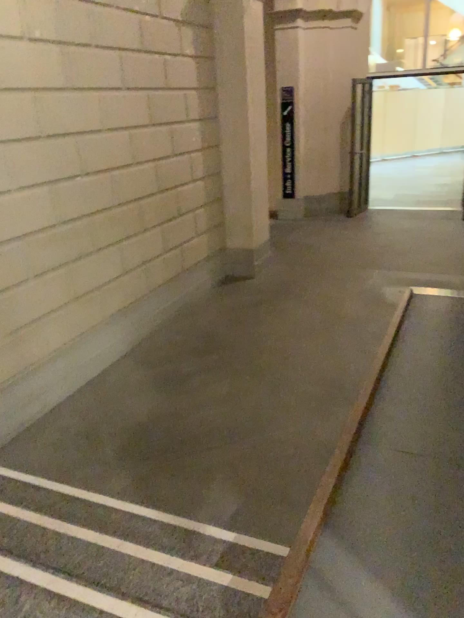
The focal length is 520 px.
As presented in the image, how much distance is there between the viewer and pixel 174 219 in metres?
4.97

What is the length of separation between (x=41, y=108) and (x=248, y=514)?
2.68 metres

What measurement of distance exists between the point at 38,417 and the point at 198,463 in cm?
121

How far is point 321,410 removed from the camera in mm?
3400

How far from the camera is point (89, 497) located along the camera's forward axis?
101 inches

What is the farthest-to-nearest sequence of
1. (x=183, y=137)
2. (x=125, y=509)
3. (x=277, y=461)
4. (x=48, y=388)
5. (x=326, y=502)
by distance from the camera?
(x=183, y=137) → (x=48, y=388) → (x=277, y=461) → (x=125, y=509) → (x=326, y=502)

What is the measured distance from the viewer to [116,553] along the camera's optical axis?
80.9 inches

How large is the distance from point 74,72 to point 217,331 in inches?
92.3

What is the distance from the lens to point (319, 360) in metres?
4.05

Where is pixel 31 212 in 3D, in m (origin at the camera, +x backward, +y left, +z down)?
(-3.22, 1.25, -0.59)

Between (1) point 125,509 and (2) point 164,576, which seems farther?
(1) point 125,509

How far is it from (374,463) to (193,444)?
1.16 meters

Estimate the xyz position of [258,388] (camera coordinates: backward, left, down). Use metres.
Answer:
(-3.69, -0.18, 0.58)

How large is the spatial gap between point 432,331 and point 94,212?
2.75 m

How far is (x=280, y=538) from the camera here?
2371 millimetres

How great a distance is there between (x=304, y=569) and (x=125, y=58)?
3736 mm

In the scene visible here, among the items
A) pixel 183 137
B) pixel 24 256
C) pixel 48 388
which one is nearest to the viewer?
pixel 24 256

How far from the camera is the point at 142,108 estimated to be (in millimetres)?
4262

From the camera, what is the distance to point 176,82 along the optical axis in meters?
4.76

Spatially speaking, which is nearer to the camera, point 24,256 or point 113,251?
point 24,256

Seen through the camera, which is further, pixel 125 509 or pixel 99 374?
pixel 99 374

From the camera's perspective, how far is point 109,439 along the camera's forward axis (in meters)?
3.21

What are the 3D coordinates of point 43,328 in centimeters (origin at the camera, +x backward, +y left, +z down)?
(-347, 127, 14)
